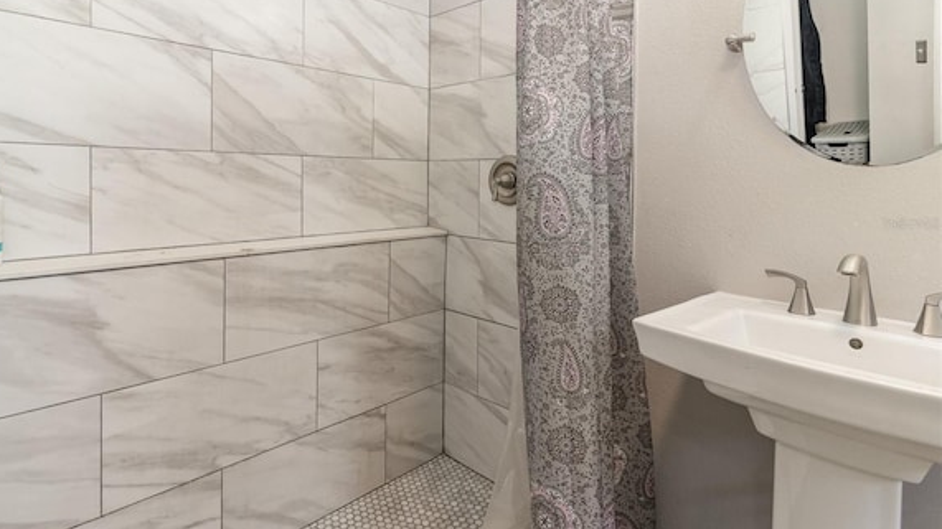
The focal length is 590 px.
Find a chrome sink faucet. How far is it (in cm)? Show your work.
Pixel: (858, 290)
Opposite edges: (853, 254), (863, 325)
Span in the image = √((863 − 853)² + (325 − 254)²) = 72 px
Actual span ≈ 13.9 cm
Depth = focal length × actual span / span in the image = 590 × 13.9 / 72 = 113.9 cm
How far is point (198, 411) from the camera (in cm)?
146.9
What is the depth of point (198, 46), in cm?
153.5
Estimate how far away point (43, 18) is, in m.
1.306
